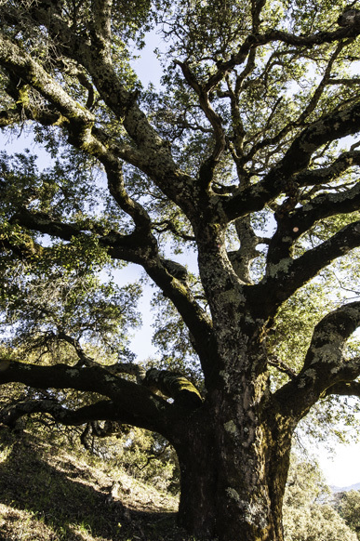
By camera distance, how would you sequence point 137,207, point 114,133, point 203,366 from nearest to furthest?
point 203,366 → point 137,207 → point 114,133

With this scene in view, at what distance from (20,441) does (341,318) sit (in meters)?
8.95

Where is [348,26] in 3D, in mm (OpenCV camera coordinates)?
(3067, -4465, 6043)

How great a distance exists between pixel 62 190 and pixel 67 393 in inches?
311

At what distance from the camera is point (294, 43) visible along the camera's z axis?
21.2 feet

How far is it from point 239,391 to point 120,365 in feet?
14.2

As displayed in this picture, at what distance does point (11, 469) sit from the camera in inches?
265

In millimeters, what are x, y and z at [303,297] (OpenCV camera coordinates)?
(3928, 864, 10763)

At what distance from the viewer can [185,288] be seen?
8.16m

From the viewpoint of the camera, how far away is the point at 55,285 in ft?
22.3

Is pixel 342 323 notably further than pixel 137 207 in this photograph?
No

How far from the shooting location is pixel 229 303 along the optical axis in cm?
665

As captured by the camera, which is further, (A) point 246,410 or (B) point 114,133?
(B) point 114,133

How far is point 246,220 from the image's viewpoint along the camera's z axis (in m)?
10.2

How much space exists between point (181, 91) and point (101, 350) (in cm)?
937

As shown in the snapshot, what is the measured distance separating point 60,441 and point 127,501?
18.7ft

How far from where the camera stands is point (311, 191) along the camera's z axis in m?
9.93

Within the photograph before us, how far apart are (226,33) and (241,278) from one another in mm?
7802

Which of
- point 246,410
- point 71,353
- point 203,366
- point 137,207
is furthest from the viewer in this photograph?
point 71,353

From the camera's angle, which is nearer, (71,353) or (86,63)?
(86,63)

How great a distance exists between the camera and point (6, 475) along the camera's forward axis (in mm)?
6211

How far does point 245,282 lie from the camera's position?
28.8ft

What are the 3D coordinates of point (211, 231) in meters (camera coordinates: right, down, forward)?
(0.69, -0.85, 7.27)
